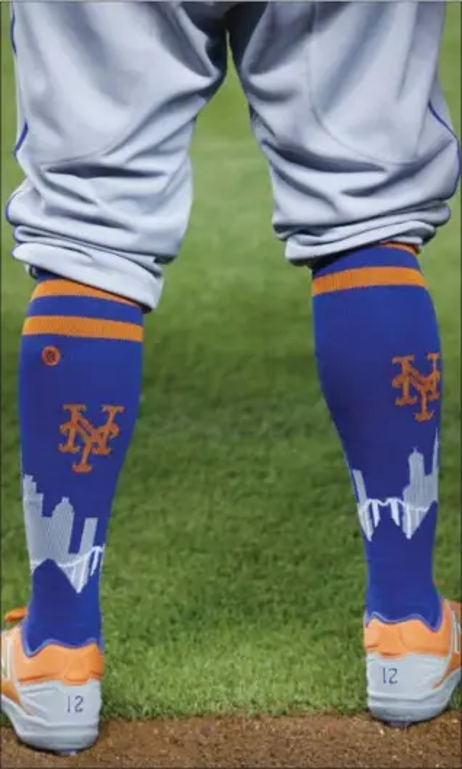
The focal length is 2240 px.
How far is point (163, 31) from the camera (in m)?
1.994
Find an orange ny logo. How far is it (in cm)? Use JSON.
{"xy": [417, 384], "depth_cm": 207.8}
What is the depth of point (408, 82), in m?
2.042
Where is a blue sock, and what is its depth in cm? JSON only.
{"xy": [385, 416], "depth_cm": 207.4}
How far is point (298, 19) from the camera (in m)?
1.992
